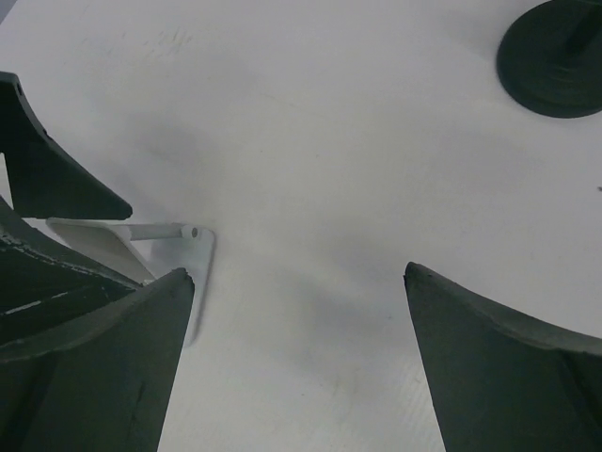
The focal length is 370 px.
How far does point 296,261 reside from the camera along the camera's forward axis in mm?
331

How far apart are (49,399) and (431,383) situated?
0.108m

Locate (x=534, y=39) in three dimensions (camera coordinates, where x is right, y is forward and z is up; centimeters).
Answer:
(20.7, 32.3, 17.1)

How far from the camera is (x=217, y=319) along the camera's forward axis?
0.332m

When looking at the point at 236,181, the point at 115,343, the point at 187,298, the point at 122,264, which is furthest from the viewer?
the point at 236,181

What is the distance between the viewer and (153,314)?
111 mm

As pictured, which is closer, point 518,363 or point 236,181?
point 518,363

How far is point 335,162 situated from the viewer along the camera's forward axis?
1.135 feet

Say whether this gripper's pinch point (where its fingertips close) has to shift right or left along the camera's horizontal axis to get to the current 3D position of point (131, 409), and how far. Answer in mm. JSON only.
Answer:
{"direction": "left", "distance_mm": 44}

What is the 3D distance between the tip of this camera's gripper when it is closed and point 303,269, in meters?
0.179

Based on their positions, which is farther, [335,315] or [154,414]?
[335,315]

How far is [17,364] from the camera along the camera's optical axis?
0.194 feet

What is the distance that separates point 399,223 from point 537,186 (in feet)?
0.386

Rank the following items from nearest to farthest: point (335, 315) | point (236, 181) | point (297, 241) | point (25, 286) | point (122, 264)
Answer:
1. point (25, 286)
2. point (122, 264)
3. point (335, 315)
4. point (297, 241)
5. point (236, 181)

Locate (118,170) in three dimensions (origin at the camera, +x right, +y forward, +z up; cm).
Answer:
(-19.7, 39.3, 6.5)

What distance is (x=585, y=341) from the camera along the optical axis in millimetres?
72

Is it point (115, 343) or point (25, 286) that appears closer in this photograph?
point (115, 343)

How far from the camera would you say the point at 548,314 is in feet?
0.923

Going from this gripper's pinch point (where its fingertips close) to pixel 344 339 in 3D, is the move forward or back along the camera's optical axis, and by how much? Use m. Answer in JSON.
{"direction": "forward", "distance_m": 0.157}

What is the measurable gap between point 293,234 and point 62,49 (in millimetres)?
390

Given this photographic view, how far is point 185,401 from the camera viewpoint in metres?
0.321

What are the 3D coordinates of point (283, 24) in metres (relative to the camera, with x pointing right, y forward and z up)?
(-0.020, 0.397, 0.225)

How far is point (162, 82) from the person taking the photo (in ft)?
1.346

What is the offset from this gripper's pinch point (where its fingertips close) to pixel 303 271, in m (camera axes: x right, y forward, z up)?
(0.002, 0.178, -0.019)

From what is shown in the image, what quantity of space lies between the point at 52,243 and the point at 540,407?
211 mm

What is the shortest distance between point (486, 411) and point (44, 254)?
19.5 cm

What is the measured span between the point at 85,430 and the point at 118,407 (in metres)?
0.013
